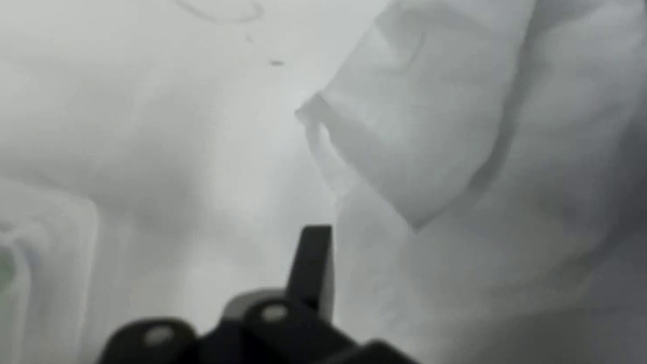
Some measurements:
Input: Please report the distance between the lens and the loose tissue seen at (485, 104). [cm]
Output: about 16.9 cm
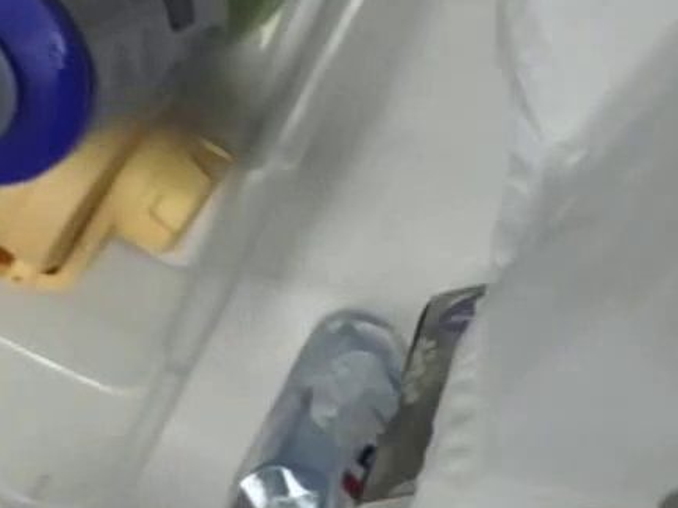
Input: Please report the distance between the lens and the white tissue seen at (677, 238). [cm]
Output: about 15.9 cm
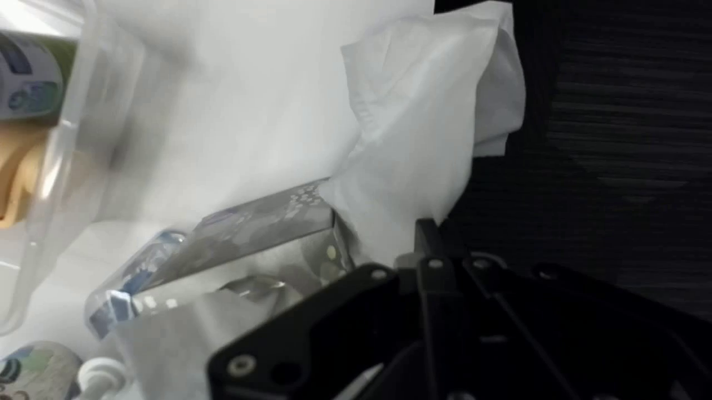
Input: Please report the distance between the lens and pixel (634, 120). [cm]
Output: about 116.0 cm
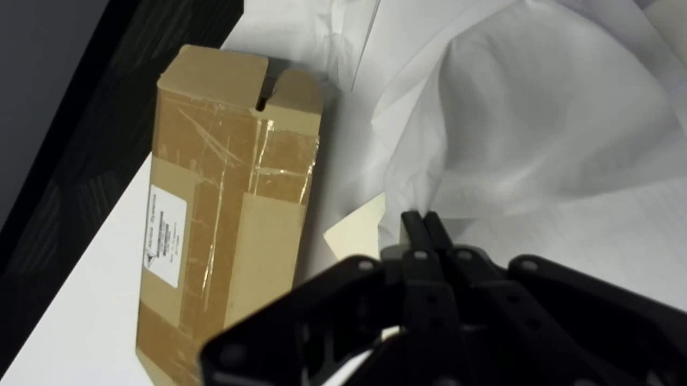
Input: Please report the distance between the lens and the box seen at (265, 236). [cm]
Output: about 27.2 cm
